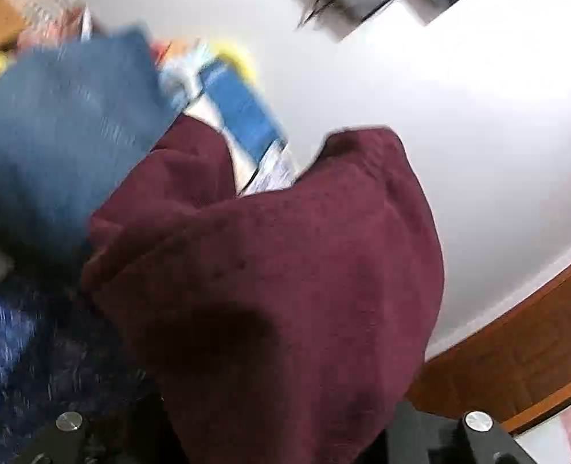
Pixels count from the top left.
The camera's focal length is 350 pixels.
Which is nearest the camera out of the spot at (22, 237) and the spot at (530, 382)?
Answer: the spot at (22, 237)
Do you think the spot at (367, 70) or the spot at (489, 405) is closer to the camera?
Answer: the spot at (367, 70)
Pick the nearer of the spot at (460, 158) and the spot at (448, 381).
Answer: the spot at (460, 158)
